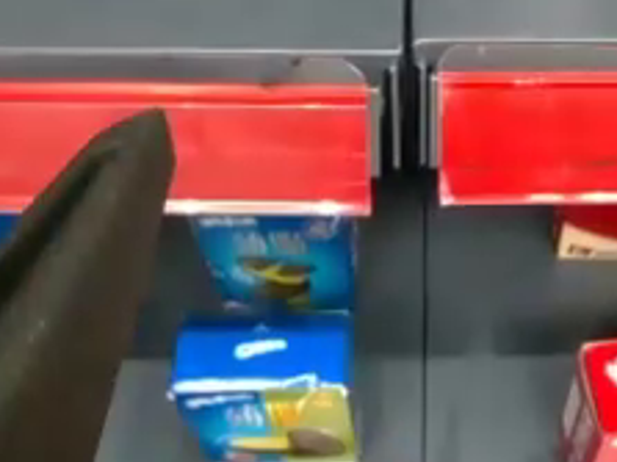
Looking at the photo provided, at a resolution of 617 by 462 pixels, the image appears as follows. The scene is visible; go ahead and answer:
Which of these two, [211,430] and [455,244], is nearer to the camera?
[211,430]

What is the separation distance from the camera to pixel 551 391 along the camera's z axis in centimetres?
63.6

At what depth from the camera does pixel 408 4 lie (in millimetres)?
282

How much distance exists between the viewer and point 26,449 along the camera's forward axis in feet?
0.292

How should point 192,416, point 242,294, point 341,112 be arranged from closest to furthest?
1. point 341,112
2. point 192,416
3. point 242,294

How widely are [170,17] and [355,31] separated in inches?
2.20

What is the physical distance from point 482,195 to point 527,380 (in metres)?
0.394

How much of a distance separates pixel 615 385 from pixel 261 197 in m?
0.314

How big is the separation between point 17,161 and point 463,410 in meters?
0.426

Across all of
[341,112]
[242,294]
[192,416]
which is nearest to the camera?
[341,112]

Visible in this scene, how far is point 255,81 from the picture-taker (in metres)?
0.274

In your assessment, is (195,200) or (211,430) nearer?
(195,200)

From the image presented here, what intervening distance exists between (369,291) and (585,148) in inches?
16.82

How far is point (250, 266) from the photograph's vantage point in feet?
2.057

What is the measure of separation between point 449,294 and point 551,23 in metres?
0.432

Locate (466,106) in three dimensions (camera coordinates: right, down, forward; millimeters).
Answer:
(48, -38, 271)

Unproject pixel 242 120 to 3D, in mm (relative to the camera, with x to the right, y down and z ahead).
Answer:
(-19, -33, 275)

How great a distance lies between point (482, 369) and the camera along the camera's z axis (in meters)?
0.651

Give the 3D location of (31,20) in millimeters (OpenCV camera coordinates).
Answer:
(-81, -63, 284)

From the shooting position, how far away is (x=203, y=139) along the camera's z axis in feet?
0.915

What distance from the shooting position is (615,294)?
67.0 centimetres

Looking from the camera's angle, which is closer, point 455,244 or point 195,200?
point 195,200

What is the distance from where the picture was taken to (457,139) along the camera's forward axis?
10.88 inches
